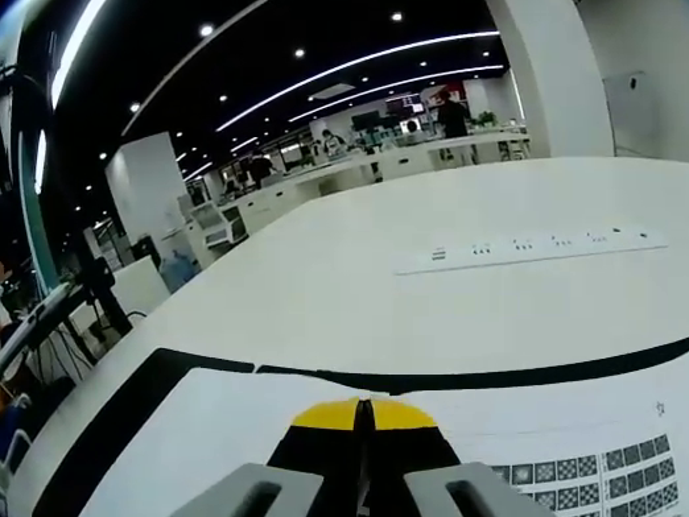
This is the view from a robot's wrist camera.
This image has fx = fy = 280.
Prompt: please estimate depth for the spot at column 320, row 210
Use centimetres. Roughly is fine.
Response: 69 centimetres

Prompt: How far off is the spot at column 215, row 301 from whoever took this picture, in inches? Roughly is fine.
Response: 14 inches

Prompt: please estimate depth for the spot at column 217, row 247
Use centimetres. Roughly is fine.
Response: 291 centimetres

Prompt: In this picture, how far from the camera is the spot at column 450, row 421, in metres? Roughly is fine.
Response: 0.09 metres

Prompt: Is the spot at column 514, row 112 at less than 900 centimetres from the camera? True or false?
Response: True

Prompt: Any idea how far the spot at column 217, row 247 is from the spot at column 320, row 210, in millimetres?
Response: 2617 millimetres

